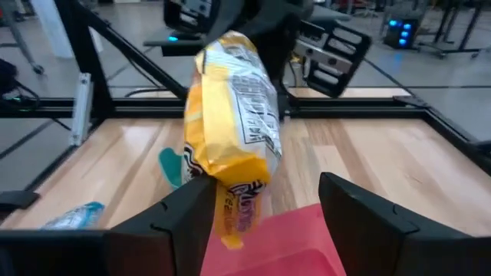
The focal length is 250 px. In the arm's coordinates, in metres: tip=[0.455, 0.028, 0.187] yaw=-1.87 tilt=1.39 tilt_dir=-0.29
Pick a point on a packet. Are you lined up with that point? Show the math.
Packet: at (233, 131)
Going straight down, the gripper lands at: (270, 181)
Offset right in the picture ~ -0.014 m
Offset up in the picture ~ 0.003 m
Picture right, in the arm's axes = (cos(yaw), sin(yaw)) = (cos(-1.87), sin(-1.87)) = (-0.295, -0.956)
Picture up, in the arm's axes = (-sin(yaw), cos(yaw)) = (0.956, -0.295)
Move = offset right * picture right + offset up * picture up = -0.014 * (-0.295, -0.956) + 0.003 * (0.956, -0.295) = (0.007, 0.012) m
Goal = tip + move = (0.455, 0.028) + (0.007, 0.012) = (0.462, 0.040) m
Length of the move = sqrt(0.007**2 + 0.012**2) = 0.014 m
Lined up (within 0.02 m)? 0.014 < 0.02, so yes
